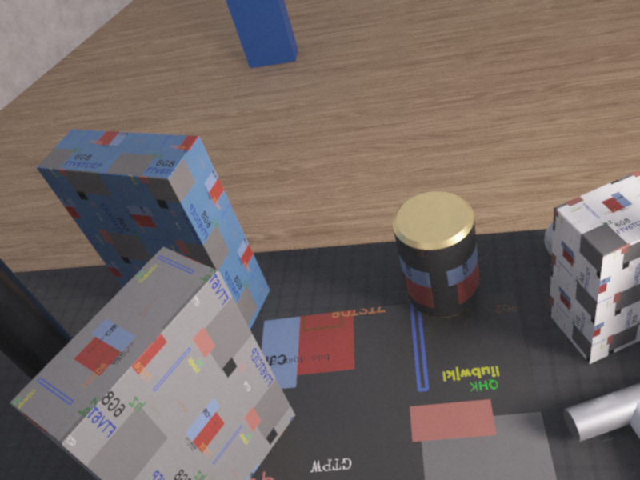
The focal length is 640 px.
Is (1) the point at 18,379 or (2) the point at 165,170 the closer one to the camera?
(2) the point at 165,170

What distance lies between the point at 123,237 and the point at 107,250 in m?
0.045

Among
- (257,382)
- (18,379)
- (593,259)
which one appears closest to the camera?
(593,259)

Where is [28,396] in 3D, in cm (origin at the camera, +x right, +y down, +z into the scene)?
(-18.9, 10.1, 41.4)

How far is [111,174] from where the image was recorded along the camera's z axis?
55.3cm

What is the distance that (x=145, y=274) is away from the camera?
466 millimetres

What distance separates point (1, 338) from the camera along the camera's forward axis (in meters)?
0.455

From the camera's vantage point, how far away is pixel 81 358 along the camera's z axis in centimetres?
42.5

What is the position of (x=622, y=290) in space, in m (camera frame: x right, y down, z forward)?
(0.240, 0.040, 0.507)

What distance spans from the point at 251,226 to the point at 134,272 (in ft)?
3.900

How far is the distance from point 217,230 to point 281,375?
15.8 cm

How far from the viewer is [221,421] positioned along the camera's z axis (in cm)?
50.7

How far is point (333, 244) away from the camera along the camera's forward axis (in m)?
1.735

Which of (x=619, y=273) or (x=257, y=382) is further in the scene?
(x=257, y=382)

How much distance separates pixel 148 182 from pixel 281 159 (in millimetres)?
1518

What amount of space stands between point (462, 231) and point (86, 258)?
5.264 ft

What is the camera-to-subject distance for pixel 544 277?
2.113 ft

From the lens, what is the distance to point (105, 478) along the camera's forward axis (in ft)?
1.379

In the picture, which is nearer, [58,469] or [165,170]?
[165,170]

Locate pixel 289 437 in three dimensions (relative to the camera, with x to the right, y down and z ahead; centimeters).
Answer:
(-2.8, 18.1, 58.8)

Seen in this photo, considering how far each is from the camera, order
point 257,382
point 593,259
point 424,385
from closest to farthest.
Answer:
point 593,259, point 257,382, point 424,385

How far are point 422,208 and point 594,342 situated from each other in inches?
7.38

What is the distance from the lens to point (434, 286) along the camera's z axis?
59.9cm
